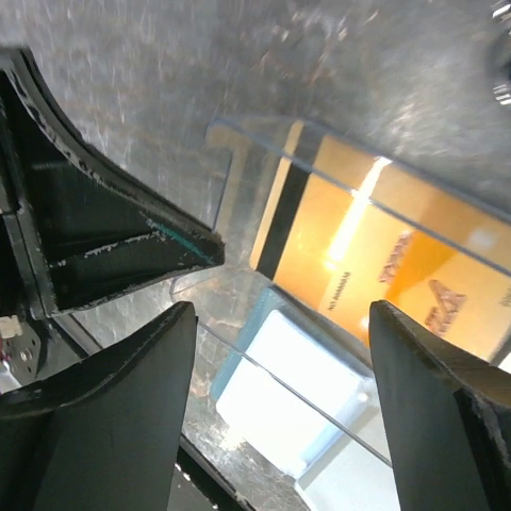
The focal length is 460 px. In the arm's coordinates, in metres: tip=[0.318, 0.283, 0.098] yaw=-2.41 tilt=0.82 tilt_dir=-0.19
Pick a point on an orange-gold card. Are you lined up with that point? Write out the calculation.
Orange-gold card: pixel (346, 256)
Spot straight below the gripper: (385, 251)
Error right in the image ≈ -0.021 m
Error up in the image ≈ -0.005 m
Image right, in the arm's axes = (cos(yaw), sin(yaw)) = (cos(-2.41), sin(-2.41)) = (-0.744, -0.668)
Image up, in the arm's axes = (-sin(yaw), cos(yaw)) = (0.668, -0.744)
Move = error right × image right + error up × image up = -0.021 × (-0.744, -0.668) + (-0.005) × (0.668, -0.744) = (0.012, 0.018) m
Target = tip + move = (0.318, 0.283) + (0.012, 0.018) = (0.330, 0.301) m
Length of the move = √(0.012² + 0.018²) = 0.022 m
Lined up (within 0.02 m)? 0.022 ≥ 0.02, so no
